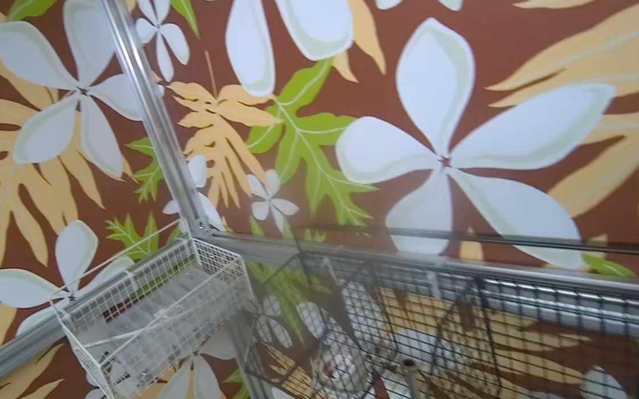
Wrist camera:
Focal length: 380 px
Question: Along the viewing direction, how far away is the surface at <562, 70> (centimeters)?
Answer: About 31.1 centimeters.

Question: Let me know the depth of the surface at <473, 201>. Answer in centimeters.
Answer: Looks like 38.7 centimeters.

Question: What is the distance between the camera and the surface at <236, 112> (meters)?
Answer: 0.530 meters, roughly.

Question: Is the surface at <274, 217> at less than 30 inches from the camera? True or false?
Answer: true

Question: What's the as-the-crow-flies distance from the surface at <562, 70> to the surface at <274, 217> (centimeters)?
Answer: Close to 36.9 centimeters.

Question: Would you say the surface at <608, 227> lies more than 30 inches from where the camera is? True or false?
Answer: false

